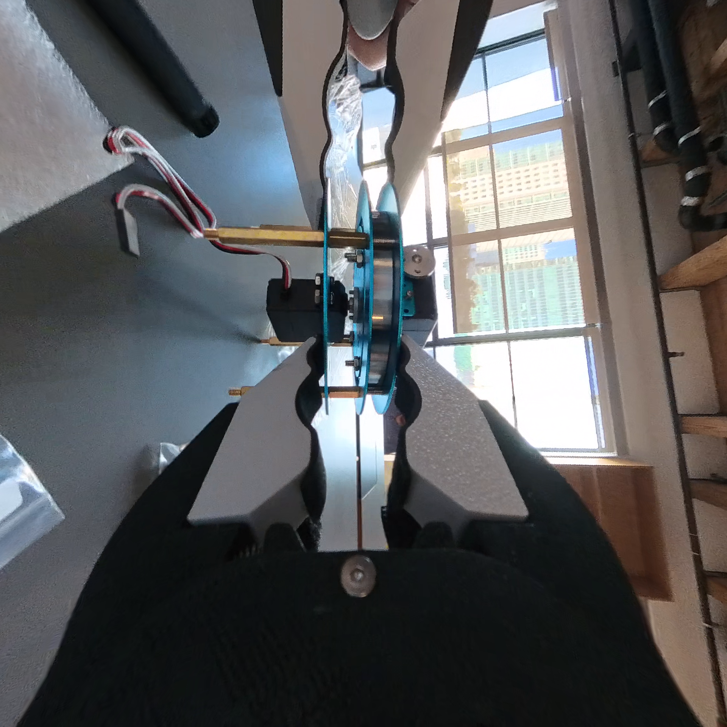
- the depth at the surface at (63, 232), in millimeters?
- 103 mm
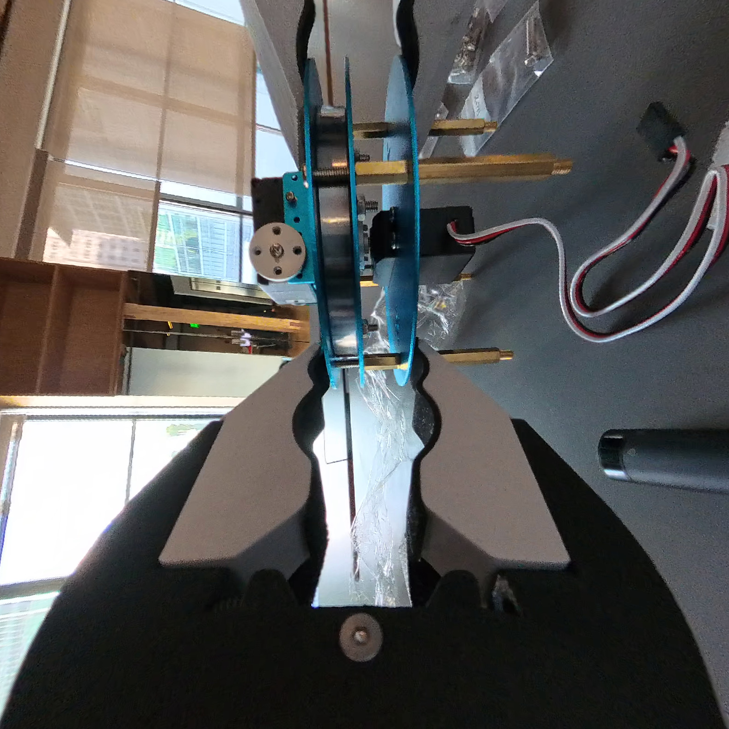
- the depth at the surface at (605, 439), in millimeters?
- 114 mm
